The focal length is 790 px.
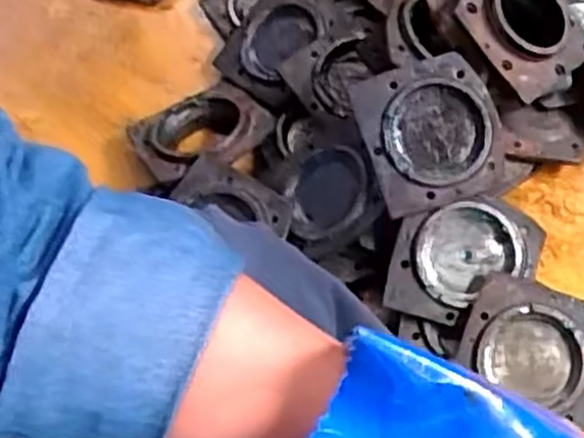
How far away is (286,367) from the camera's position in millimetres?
328

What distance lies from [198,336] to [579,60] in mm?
838

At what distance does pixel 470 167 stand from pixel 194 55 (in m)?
0.607

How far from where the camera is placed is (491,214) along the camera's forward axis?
90.4 centimetres

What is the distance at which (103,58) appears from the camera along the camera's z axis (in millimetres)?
1404

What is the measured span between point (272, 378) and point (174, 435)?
46 mm

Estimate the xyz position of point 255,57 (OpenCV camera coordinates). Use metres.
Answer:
(-0.048, -0.240, 1.221)

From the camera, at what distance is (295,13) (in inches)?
50.01

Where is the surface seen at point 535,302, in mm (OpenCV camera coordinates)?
(271, 94, 854)

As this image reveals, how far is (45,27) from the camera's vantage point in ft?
4.888

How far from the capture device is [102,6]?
149.4 centimetres

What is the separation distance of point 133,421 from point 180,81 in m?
1.036

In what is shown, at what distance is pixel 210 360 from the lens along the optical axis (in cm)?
33.4

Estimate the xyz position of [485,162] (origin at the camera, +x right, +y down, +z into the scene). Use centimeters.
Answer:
(22.6, -6.6, 90.3)

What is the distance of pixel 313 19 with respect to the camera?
1242mm

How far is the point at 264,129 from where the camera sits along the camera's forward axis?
1154 mm
